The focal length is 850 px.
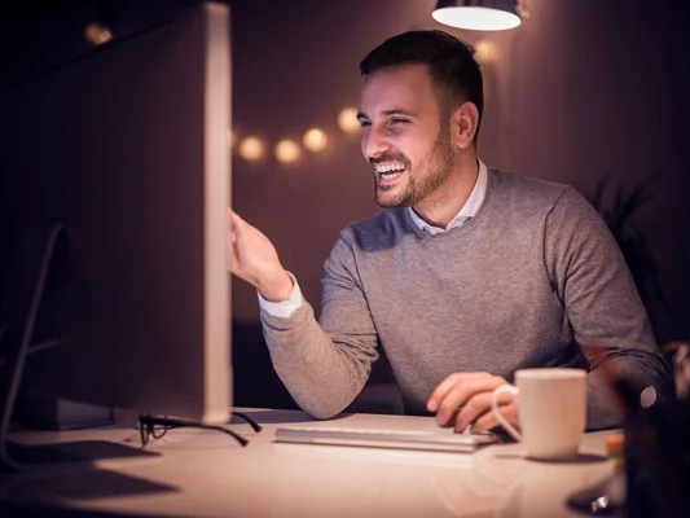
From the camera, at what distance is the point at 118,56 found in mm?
1107

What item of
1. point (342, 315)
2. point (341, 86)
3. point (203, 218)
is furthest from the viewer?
point (341, 86)

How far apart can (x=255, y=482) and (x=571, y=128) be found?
1.79 metres

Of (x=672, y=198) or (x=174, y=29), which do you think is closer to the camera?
(x=174, y=29)

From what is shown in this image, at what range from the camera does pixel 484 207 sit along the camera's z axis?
2133 millimetres

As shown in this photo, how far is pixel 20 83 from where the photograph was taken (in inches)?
55.0

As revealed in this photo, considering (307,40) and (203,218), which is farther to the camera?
(307,40)

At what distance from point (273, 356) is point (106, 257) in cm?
69

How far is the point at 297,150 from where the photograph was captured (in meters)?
2.71

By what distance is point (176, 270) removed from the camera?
3.16 ft

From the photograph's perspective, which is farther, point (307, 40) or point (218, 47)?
point (307, 40)

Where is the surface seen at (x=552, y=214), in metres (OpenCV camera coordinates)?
(0.50, -0.11, 2.04)

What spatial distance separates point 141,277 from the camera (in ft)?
3.40

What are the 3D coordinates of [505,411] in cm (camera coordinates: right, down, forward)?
(26, 25, 138)

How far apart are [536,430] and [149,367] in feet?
1.79

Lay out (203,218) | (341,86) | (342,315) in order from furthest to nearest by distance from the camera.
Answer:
(341,86) > (342,315) > (203,218)

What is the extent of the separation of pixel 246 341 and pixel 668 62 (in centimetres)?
155

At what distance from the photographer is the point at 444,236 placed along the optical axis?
84.2 inches

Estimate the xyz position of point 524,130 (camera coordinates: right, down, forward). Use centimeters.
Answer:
(55, -39, 256)

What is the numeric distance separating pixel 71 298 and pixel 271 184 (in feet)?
5.19

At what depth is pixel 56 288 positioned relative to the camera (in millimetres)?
1236

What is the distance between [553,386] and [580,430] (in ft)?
0.32

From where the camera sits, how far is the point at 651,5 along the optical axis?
2492mm
